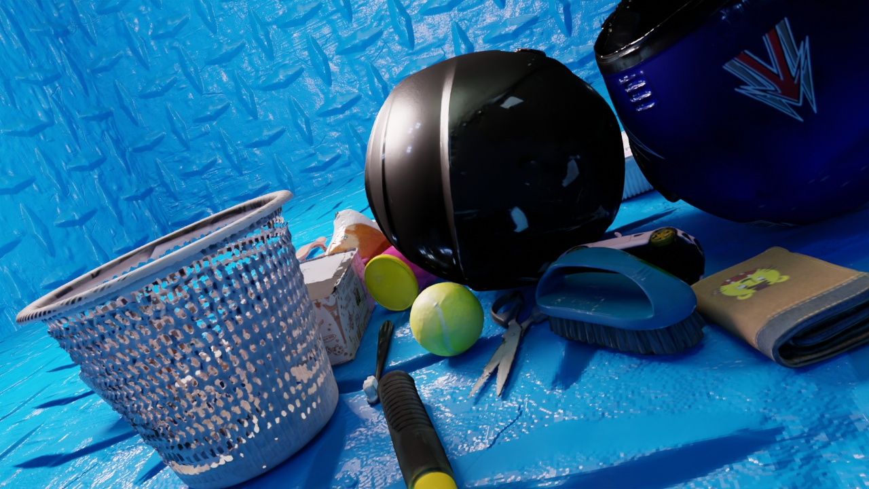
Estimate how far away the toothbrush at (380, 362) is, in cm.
61.3
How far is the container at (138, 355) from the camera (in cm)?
79.0
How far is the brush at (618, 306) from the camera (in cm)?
46.1
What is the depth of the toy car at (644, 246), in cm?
51.8
